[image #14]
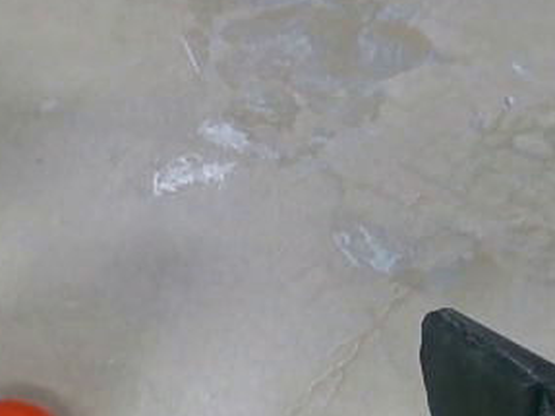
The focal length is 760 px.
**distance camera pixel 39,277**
11.5 in

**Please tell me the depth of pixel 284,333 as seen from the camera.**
10.5 in

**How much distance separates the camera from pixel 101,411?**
10.6 in

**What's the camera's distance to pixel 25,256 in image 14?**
11.6 in

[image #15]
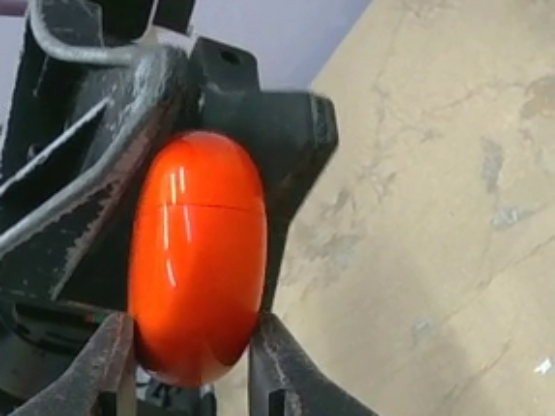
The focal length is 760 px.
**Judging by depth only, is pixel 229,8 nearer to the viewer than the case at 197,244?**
Nope

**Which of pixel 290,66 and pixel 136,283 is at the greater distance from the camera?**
Pixel 290,66

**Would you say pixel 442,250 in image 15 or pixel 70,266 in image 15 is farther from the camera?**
Pixel 442,250 in image 15

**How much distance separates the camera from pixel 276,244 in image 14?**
10.9 in

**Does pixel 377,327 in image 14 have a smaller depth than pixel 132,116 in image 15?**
Nope

